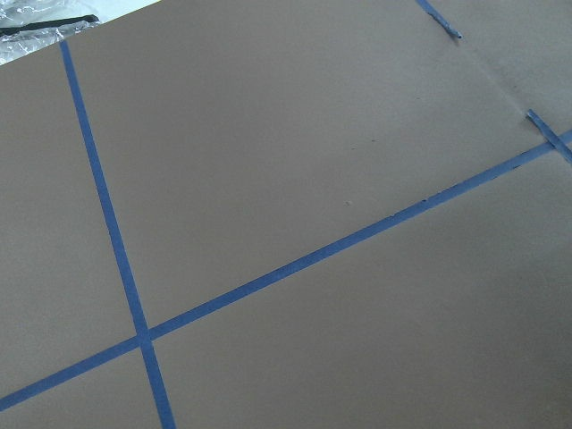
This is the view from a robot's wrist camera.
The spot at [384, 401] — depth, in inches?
12
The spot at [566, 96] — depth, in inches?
16
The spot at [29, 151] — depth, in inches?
18
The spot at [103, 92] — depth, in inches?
19
